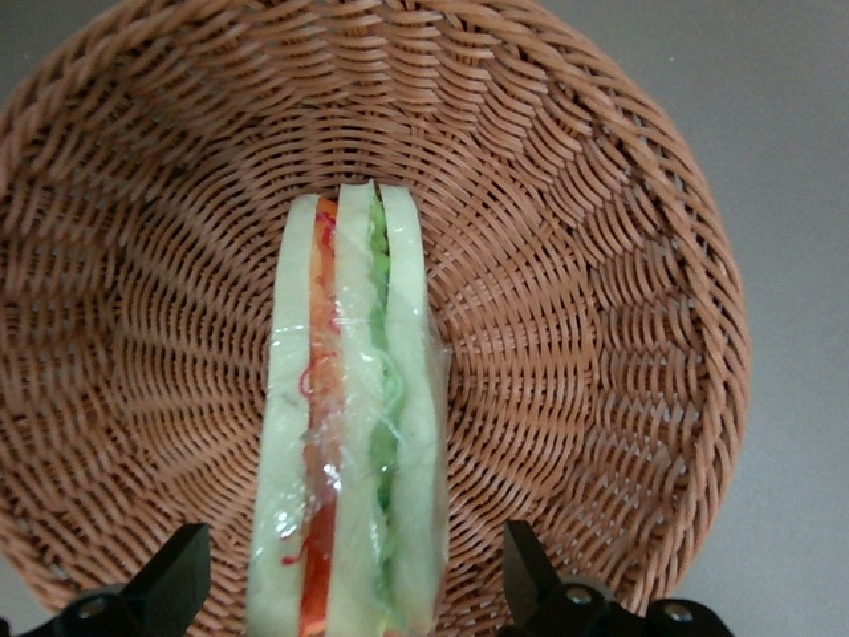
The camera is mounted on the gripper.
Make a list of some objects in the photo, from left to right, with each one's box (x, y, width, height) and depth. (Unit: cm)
- brown wicker basket: [0, 0, 750, 636], 22.2 cm
- wrapped sandwich: [247, 182, 200, 455], 16.1 cm

